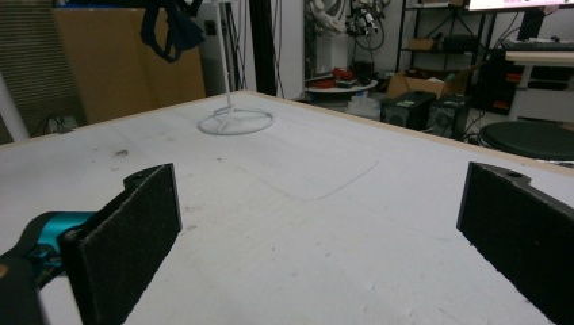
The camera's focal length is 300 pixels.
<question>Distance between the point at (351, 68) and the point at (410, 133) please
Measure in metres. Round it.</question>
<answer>3.13 metres</answer>
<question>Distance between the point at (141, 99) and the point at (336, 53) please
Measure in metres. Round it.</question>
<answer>2.12 metres</answer>
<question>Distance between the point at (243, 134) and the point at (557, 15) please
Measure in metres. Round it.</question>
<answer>2.88 metres</answer>
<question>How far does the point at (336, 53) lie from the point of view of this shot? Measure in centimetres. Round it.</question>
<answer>316 centimetres</answer>
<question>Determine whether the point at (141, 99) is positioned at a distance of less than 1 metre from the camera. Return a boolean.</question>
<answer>false</answer>
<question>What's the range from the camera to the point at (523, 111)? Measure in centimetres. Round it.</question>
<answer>154 centimetres</answer>
